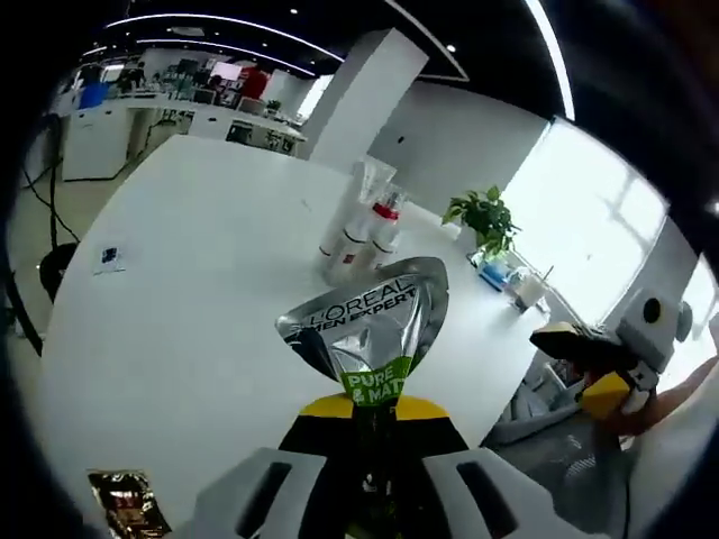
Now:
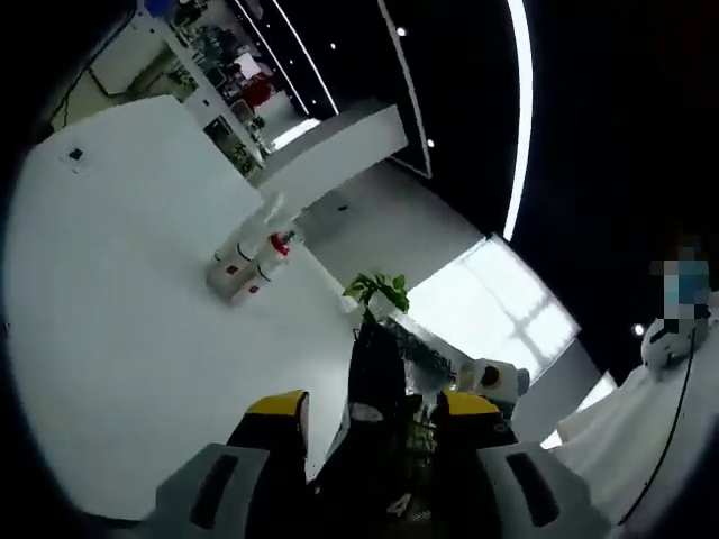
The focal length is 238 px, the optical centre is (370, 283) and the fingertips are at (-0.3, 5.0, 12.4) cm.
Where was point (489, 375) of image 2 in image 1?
[649, 310]
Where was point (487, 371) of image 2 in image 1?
[647, 304]
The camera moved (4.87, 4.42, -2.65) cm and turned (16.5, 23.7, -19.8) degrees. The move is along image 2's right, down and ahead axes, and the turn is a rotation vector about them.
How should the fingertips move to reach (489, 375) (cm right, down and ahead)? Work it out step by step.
Match in image 1: (649, 310)
Lens distortion: too large to triangulate
Depth: about 21.8 cm
Right of the camera: about 12.8 cm
Down from the camera: about 9.9 cm
Offset = (right, down, depth) - fingertips = (12.8, 9.9, 21.8) - (-0.3, 5.0, 12.4) = (13.1, 4.9, 9.4) cm
Between the fingers? no
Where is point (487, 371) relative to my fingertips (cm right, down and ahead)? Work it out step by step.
Match in image 1: (647, 304)
Lens distortion: too large to triangulate
Depth: about 22.2 cm
Right of the camera: about 12.6 cm
Down from the camera: about 9.4 cm
Offset = (right, down, depth) - fingertips = (12.6, 9.4, 22.2) - (-0.3, 5.0, 12.4) = (12.9, 4.4, 9.8) cm
Between the fingers? no
